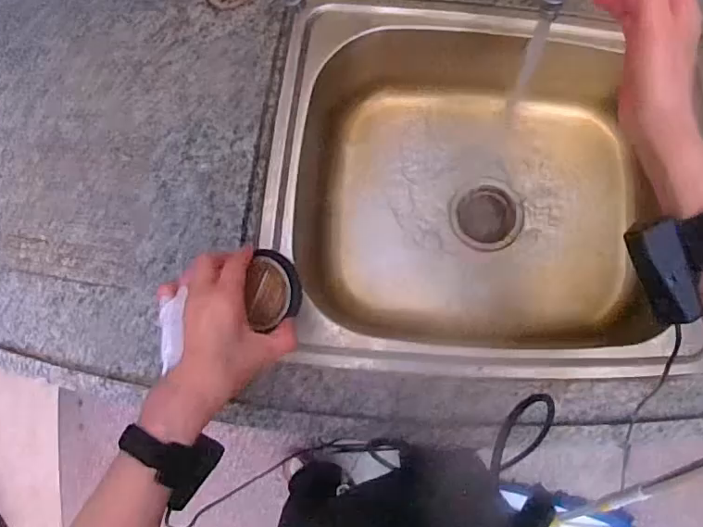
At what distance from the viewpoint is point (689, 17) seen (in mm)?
291

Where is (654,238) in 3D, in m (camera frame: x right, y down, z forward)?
(0.177, -0.011, 0.302)

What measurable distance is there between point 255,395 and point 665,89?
515mm

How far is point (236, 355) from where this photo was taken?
1.436 feet

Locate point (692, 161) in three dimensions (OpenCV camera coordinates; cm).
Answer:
(20.6, -5.7, 29.7)

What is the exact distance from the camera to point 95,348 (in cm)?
66.4

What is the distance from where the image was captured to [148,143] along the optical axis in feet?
2.266

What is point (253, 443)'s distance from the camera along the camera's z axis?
1474mm

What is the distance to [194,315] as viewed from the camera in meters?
0.450

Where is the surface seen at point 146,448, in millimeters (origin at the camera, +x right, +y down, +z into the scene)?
(-147, 132, 370)

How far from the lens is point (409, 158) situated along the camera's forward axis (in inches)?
33.50

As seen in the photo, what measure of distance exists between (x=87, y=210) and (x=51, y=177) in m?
0.085

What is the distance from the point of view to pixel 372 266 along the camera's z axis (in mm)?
819

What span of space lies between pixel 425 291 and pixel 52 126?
58.6 cm

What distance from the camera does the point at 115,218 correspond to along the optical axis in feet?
2.237
